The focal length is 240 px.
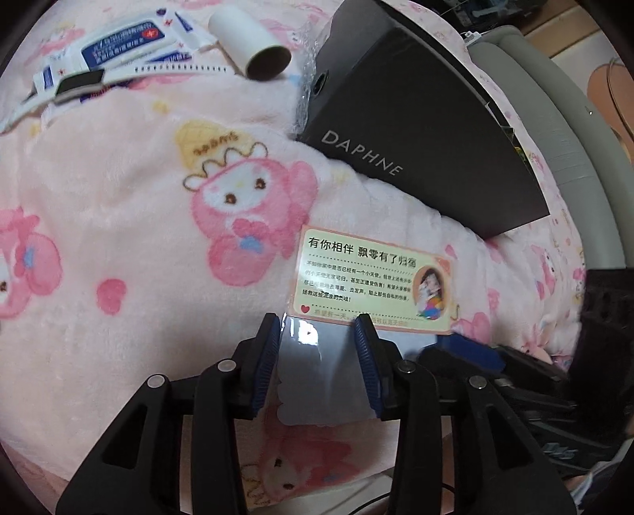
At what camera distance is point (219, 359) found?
0.315 ft

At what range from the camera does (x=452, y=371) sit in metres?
0.100

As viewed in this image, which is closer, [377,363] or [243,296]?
[377,363]

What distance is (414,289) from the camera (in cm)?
14.3

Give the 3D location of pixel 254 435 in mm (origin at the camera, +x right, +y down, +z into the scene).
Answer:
(-29, 84, 90)

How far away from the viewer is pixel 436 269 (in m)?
0.154

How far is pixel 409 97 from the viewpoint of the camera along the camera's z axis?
4.52 inches

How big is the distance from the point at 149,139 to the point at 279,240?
98 mm

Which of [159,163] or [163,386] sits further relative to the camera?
[159,163]

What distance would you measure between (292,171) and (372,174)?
0.080 metres

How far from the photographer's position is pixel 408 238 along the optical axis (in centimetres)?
17.2

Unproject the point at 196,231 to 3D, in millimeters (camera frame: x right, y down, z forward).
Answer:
(-58, -13, 107)

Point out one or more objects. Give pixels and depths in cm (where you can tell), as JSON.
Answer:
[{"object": "white cardboard roll", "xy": [254, 44]}, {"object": "yellow printed card", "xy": [377, 277], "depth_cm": 13.8}, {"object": "shiny grey plastic sheet", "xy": [317, 369], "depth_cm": 11.3}, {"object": "grey curved rail", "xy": [555, 119]}, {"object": "black DAPHNE box", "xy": [416, 131], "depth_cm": 14.0}]

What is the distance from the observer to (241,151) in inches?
4.91

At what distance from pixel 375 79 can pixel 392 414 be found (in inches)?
6.16

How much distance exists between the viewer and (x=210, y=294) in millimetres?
104

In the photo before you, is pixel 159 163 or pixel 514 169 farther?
pixel 514 169

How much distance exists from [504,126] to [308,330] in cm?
41.8
